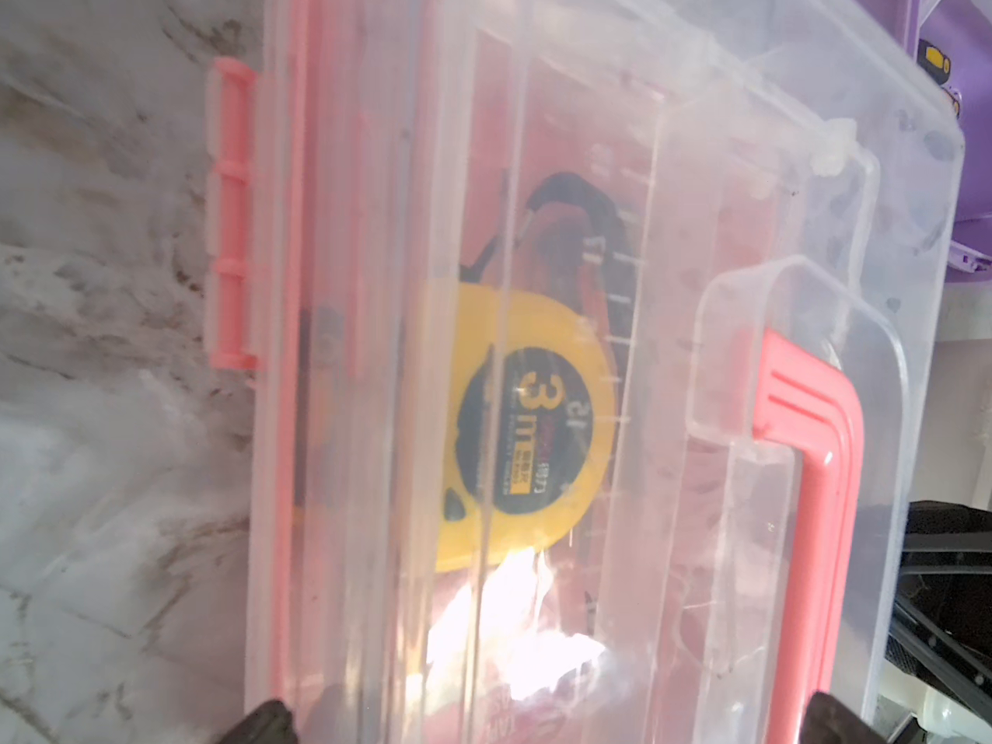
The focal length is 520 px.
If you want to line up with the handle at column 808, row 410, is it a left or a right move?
Right
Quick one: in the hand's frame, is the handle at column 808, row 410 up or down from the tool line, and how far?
3.3 centimeters up
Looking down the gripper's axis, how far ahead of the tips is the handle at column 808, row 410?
About 5.2 centimeters
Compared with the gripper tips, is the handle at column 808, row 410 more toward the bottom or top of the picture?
Top
